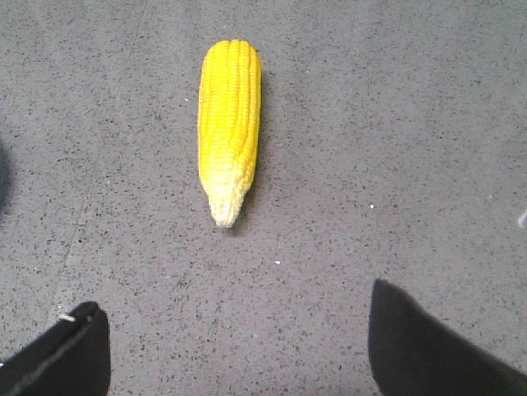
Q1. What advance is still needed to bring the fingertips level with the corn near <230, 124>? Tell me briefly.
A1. Roughly 9.2 inches.

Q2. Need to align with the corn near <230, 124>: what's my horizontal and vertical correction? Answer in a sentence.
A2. Translate 0.3 inches left and 0.5 inches up.

